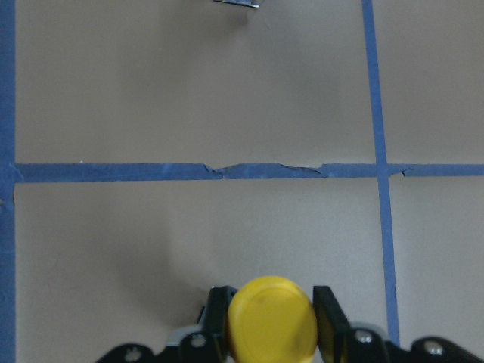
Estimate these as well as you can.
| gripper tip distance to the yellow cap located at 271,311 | 2 cm. |
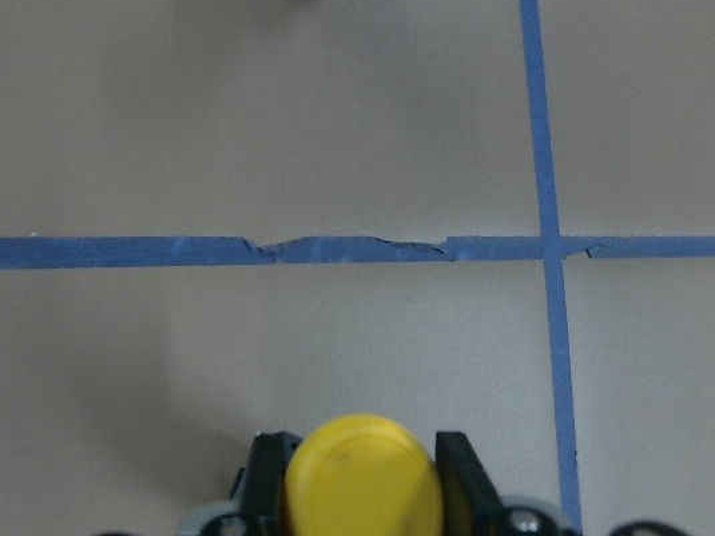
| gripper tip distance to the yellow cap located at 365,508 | 3 cm. |
